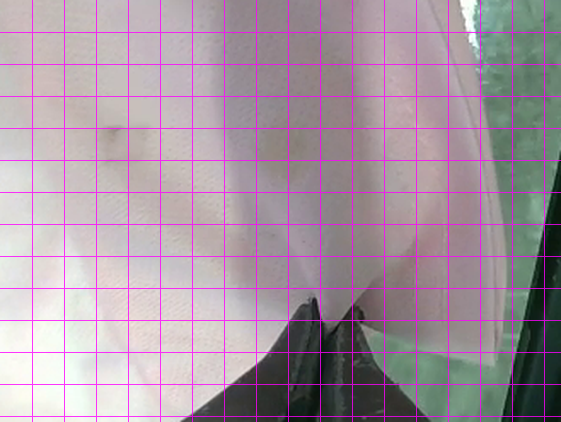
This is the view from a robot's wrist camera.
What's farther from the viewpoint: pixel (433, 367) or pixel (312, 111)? pixel (433, 367)
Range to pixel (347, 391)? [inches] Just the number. 3.6
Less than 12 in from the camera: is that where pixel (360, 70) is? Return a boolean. true
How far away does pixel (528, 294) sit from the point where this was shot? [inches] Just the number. 7.6
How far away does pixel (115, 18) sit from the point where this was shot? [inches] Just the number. 6.0
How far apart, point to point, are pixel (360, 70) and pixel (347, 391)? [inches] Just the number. 3.1
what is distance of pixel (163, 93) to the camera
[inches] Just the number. 6.4
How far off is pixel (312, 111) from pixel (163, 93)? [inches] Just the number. 1.4
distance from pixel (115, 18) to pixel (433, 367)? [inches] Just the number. 5.4
